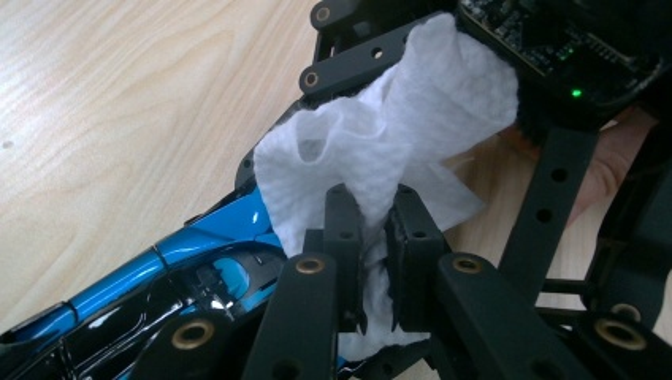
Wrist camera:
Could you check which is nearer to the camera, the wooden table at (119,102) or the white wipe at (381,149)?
white wipe
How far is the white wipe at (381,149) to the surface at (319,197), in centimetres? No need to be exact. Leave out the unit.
2
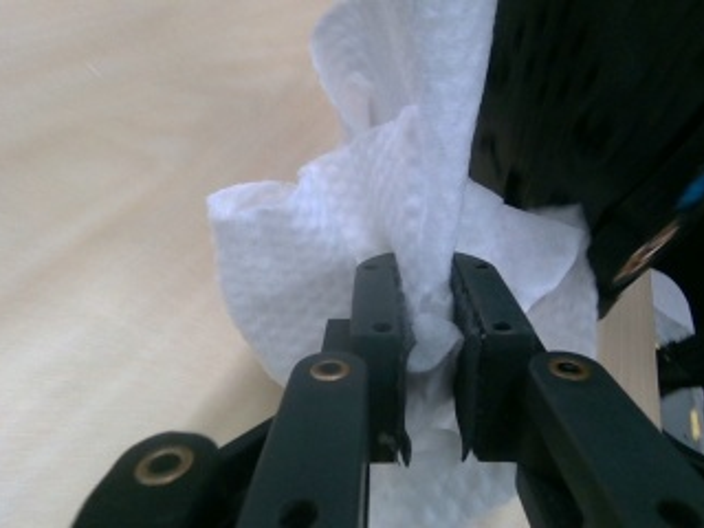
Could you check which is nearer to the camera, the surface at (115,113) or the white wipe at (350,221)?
white wipe at (350,221)
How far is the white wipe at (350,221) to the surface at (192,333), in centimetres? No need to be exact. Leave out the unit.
6
